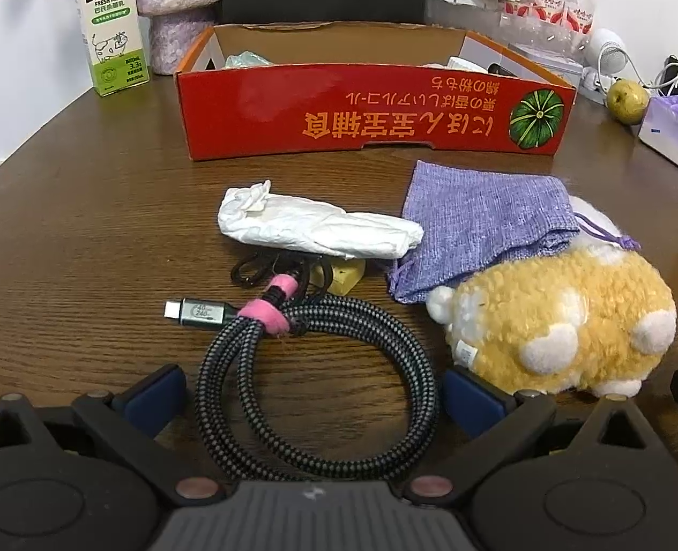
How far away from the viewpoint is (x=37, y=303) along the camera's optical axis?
0.174 meters

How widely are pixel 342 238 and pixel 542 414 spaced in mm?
115

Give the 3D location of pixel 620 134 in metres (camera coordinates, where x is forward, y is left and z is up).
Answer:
(0.416, -0.384, 0.187)

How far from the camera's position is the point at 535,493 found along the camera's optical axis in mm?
54

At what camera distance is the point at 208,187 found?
0.254 meters

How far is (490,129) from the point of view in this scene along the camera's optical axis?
29.8 centimetres

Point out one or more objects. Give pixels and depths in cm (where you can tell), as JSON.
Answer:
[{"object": "coiled braided cable", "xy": [318, 382]}, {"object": "white crumpled wrap", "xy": [312, 226], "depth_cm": 18.0}, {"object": "purple cloth pouch", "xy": [478, 221], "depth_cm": 19.2}, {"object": "milk carton", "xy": [111, 7], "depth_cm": 35.1}, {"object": "plush toy", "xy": [559, 323], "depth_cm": 11.7}, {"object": "red cardboard box", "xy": [371, 114], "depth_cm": 27.5}]

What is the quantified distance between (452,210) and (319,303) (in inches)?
4.02

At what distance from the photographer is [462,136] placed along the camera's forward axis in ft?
0.985

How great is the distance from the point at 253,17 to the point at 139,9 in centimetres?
15.4

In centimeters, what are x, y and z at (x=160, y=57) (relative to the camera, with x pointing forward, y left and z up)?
(44.5, 23.8, 29.7)

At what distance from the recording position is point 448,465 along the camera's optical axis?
0.068 metres

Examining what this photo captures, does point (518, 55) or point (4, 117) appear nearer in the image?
point (518, 55)

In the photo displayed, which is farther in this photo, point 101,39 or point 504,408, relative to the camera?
point 101,39

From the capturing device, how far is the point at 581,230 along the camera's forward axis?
0.153 m

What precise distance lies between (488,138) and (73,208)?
329 millimetres

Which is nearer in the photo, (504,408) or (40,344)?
(504,408)

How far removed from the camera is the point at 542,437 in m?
0.084
